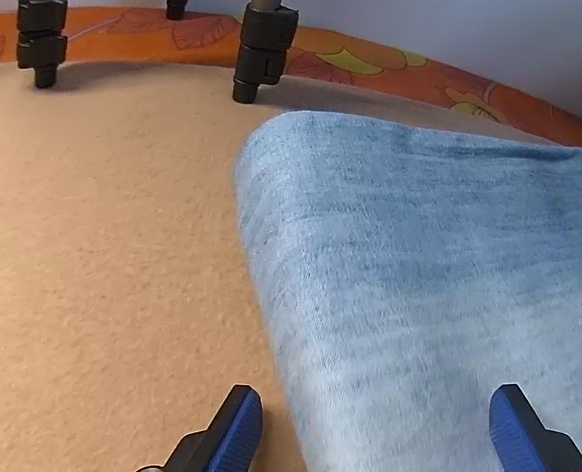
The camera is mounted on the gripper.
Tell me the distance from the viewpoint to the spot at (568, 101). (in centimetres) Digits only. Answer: 32.4
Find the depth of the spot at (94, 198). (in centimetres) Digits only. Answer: 14.3
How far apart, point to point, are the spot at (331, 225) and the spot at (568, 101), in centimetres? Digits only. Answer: 33.1
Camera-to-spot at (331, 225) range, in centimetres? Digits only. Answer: 13.1
